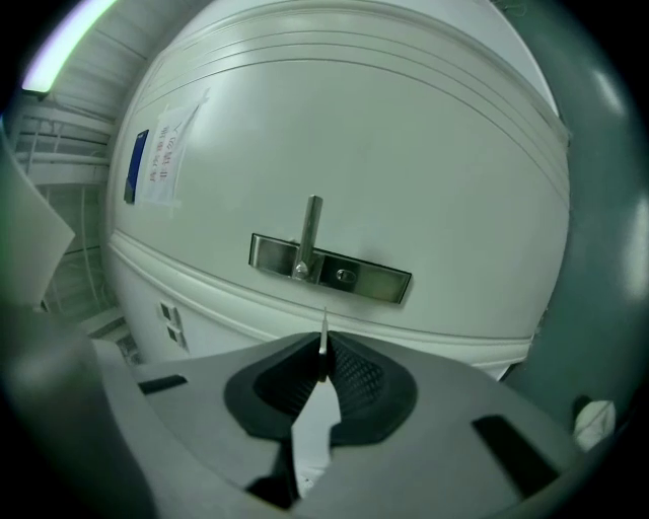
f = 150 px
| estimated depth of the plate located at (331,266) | 29.8 centimetres |
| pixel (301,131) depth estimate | 24.9 centimetres |
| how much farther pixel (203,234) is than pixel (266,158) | 4.9 centimetres |
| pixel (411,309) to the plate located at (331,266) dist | 21.1 centimetres |
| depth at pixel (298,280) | 31.8 centimetres |
